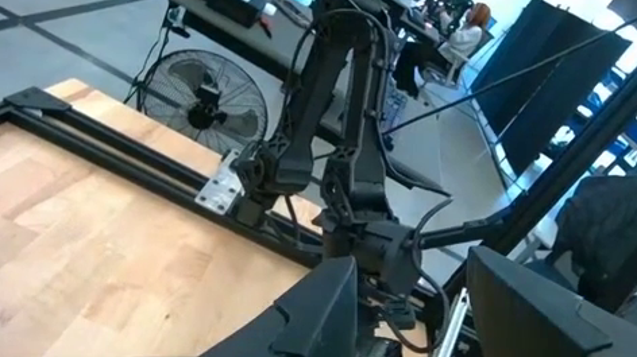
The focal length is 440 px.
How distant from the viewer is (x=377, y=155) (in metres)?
0.522

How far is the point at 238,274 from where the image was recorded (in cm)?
64.0

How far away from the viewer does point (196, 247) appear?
0.644 m

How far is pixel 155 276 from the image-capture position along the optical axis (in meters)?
0.576

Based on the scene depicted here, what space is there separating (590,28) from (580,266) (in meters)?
2.964

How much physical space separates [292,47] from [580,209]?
1.486 metres

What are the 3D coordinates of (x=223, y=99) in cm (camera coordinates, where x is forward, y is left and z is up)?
(189.8, 39.2, 33.4)

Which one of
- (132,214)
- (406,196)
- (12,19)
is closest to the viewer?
(132,214)

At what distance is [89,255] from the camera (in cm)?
55.9

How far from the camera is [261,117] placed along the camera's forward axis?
1901 millimetres

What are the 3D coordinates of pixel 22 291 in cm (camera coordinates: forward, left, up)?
(48.9, 30.7, -11.9)

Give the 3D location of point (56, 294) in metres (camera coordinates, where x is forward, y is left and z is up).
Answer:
(0.503, 0.282, -0.126)

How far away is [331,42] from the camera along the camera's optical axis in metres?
0.564

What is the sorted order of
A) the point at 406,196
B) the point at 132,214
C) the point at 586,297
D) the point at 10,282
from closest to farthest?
the point at 10,282 < the point at 132,214 < the point at 586,297 < the point at 406,196

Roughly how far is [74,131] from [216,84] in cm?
122.3

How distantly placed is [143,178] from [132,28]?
8.433 feet

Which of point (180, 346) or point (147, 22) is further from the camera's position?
point (147, 22)

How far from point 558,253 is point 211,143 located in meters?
1.588

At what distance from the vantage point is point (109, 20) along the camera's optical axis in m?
2.832

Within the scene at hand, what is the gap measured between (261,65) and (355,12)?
1.782 ft

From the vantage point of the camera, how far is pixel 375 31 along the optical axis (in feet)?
1.666

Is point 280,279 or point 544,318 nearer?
point 544,318
